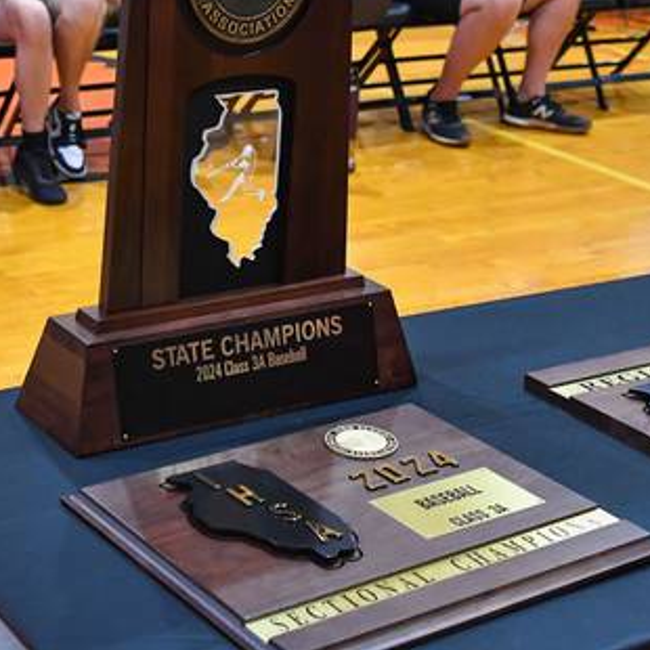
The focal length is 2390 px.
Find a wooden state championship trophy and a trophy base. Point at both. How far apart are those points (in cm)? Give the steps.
Wooden state championship trophy: at (225, 175), depth ≈ 227.9 cm
Trophy base: at (212, 361), depth ≈ 229.5 cm
Gap in the image plane ≈ 17.8 cm
Depth gap = 229.5 - 227.9 = 1.6 cm
Total distance = √(gap in the image plane² + depth gap²) = √(17.8² + 1.6²) = 17.9 cm
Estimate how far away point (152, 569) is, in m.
2.056
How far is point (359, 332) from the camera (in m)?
2.378
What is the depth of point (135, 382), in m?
2.259
